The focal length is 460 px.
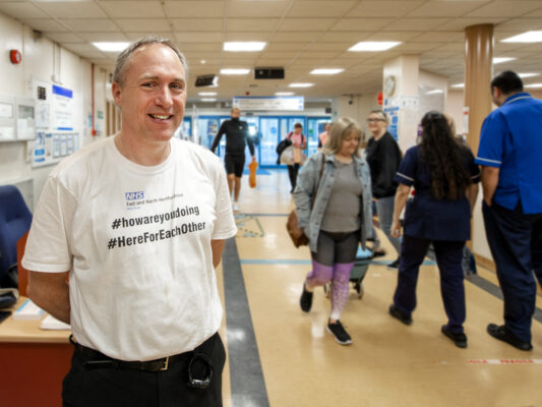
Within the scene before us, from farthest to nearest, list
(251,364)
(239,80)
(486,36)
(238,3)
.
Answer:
(239,80) → (486,36) → (238,3) → (251,364)

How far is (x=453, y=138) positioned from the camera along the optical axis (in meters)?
2.94

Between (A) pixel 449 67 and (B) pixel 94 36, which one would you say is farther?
(A) pixel 449 67

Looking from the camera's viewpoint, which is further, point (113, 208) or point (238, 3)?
point (238, 3)

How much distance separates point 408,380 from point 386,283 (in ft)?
5.75

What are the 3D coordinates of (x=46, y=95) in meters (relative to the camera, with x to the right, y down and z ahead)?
(-3.06, -1.48, 6.21)

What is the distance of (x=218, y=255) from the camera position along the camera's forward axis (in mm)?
1560

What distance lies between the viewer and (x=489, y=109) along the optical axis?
19.3 ft

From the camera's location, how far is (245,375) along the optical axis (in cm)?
258

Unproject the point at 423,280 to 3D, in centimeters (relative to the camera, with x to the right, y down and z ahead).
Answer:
(144, 73, 436)

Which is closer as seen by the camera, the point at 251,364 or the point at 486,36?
the point at 251,364

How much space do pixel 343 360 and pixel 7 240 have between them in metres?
2.14

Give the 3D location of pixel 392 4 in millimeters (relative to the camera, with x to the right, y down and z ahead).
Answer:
(1280, -2105, 4879)

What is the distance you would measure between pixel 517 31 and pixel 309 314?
5.01 metres

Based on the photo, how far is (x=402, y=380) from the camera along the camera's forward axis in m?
2.56

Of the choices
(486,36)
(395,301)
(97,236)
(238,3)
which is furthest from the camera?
(486,36)

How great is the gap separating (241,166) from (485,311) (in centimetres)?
515

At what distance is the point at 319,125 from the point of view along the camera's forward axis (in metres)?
19.6

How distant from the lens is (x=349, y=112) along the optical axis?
15.1m

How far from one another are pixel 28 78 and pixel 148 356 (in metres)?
5.71

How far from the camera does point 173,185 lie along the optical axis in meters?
1.23

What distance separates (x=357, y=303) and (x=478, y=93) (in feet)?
11.8

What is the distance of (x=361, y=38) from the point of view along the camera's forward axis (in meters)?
6.49
